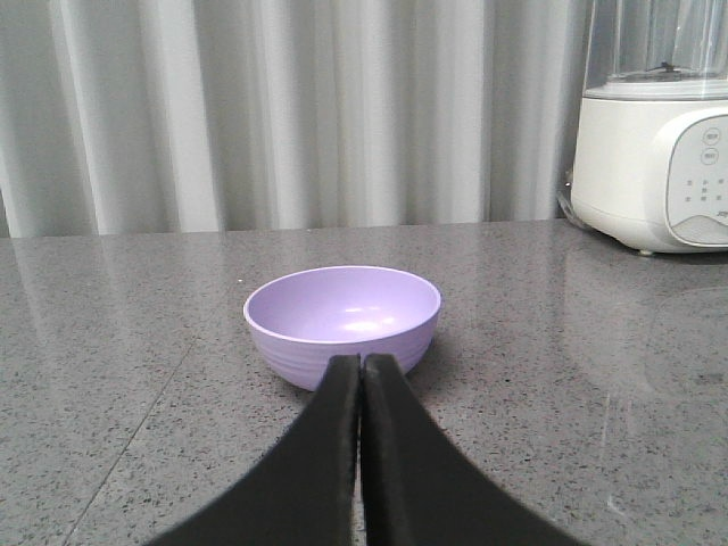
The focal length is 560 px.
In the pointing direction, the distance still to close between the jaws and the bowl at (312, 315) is 28 cm.
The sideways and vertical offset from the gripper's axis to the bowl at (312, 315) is 4 cm to the left and 13 cm down.
